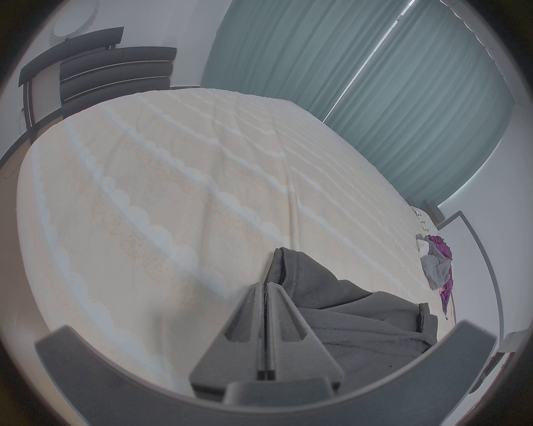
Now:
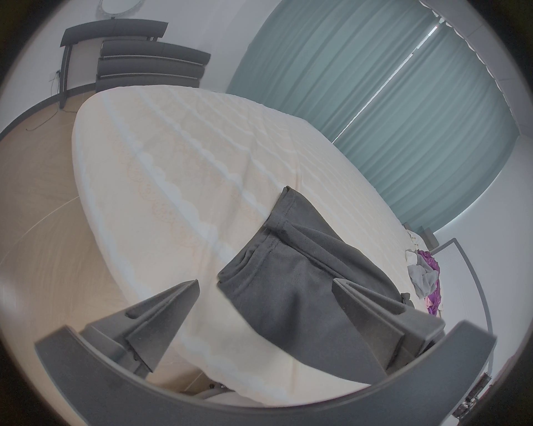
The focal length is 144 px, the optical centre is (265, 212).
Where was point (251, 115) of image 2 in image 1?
[219, 111]
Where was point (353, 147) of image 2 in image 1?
[348, 122]
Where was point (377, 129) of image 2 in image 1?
[371, 101]
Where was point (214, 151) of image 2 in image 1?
[150, 204]
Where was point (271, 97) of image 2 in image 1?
[250, 81]
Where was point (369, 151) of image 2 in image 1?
[365, 126]
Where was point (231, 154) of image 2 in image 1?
[178, 200]
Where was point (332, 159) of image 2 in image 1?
[329, 146]
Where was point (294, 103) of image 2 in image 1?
[276, 83]
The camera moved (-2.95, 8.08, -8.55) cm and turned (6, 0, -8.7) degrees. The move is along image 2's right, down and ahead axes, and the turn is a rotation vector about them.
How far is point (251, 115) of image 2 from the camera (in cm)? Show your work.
In image 1: (219, 111)
Lens distortion: too large to triangulate
Depth ≈ 39.8 cm
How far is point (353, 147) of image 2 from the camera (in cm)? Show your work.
In image 1: (348, 122)
Lens distortion: too large to triangulate
Depth ≈ 131.7 cm
